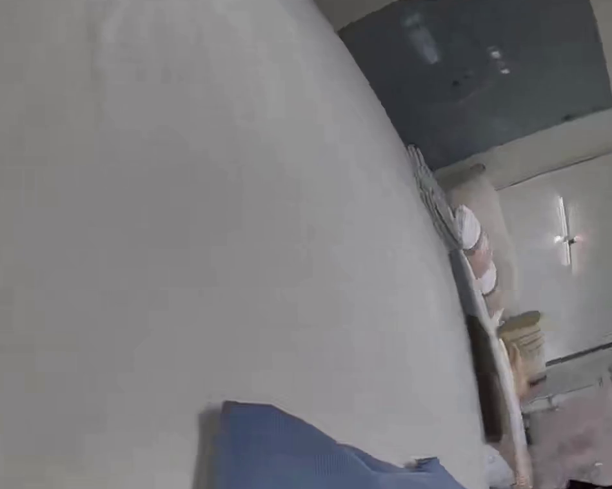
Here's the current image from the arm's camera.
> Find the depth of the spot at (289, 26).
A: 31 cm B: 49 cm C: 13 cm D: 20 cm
B
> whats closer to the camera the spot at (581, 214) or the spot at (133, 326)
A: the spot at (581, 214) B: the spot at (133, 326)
B
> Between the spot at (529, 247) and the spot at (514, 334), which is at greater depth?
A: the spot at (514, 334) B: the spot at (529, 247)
A
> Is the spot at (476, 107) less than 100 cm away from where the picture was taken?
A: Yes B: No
B
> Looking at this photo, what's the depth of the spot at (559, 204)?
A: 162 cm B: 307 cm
B
